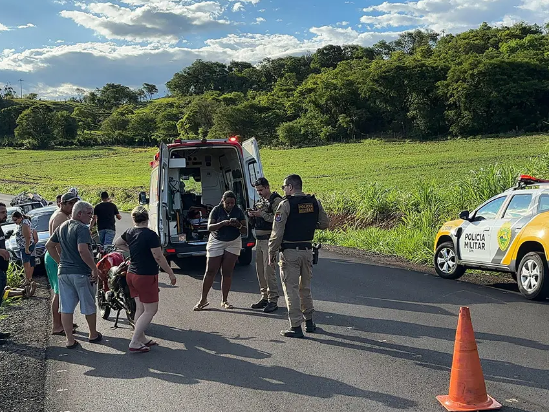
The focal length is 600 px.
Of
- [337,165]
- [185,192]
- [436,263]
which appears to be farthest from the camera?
[337,165]

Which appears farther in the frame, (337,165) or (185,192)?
(337,165)

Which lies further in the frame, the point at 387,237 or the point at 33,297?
the point at 387,237

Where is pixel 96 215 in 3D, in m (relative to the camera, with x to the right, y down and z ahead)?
(-3.39, 0.18, 11.41)

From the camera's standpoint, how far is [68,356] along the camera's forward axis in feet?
21.3

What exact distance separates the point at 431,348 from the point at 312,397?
6.11 feet

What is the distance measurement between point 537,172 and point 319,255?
17.6 feet

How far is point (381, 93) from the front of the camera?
255ft

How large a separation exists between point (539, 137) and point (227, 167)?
43769 millimetres

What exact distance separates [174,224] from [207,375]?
20.0ft

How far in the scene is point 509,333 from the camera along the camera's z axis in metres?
6.73

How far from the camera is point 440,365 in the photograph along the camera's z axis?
570 cm

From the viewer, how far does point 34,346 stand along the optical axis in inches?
275

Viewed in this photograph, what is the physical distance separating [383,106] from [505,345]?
241ft

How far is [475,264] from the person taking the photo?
32.1 ft

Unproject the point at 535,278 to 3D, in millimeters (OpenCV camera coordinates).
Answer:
(3681, 1020, 8376)

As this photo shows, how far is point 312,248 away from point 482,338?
219cm

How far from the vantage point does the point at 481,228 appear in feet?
32.0

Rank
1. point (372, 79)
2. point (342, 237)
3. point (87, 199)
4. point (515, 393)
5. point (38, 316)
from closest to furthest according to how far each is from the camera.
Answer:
point (515, 393)
point (38, 316)
point (342, 237)
point (87, 199)
point (372, 79)

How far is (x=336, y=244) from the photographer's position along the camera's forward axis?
15.7 m

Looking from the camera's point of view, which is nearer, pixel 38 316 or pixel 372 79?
pixel 38 316

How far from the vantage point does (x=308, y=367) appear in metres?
5.74

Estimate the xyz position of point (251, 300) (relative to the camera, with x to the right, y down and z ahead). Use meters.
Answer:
(-0.34, 1.42, 9.00)
